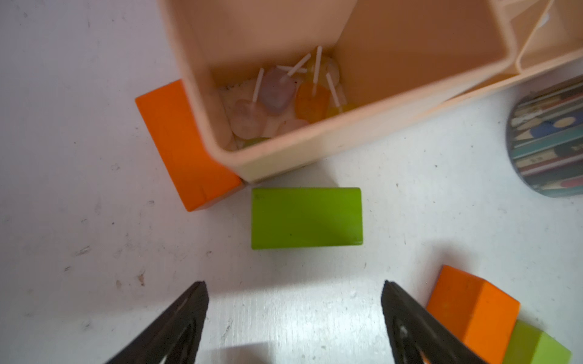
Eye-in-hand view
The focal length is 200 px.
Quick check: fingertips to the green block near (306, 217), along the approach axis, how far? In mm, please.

25 mm.

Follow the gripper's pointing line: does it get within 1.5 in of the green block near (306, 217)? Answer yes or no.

Yes.

